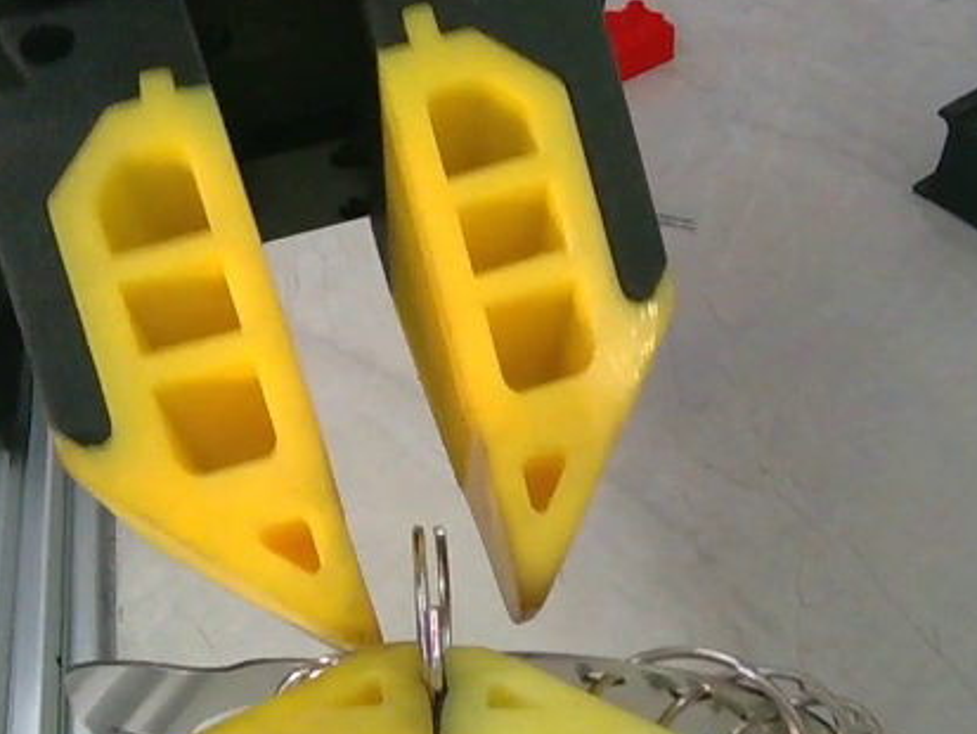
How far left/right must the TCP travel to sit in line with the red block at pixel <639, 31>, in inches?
right 4
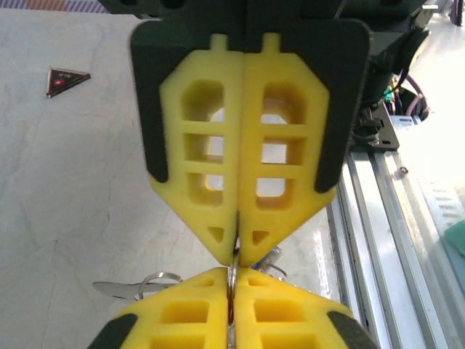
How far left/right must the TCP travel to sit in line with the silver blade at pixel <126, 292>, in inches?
left 4
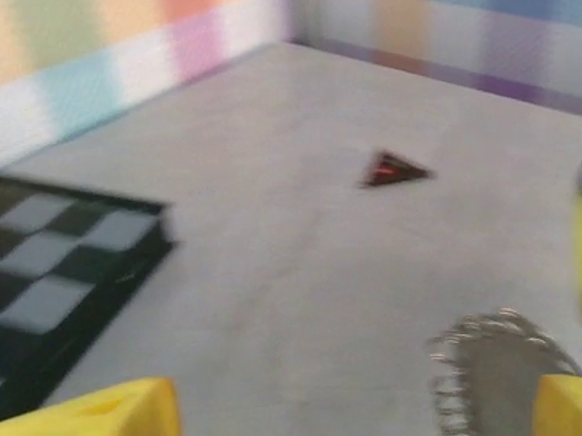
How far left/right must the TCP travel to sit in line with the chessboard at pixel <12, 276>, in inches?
left 9
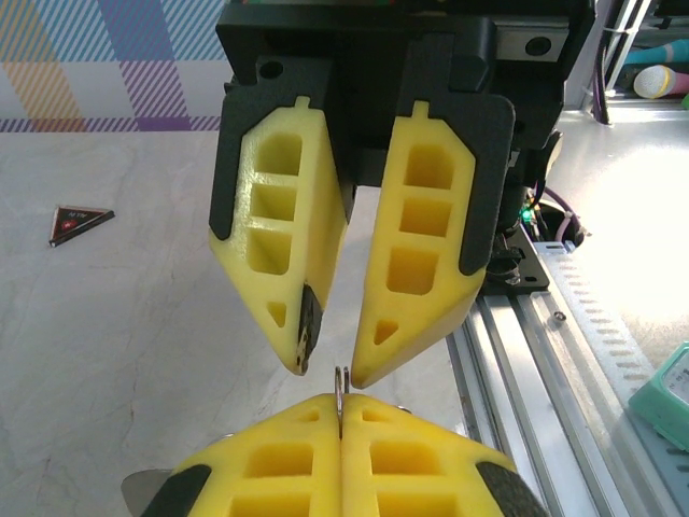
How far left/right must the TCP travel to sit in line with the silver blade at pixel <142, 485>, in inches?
left 5
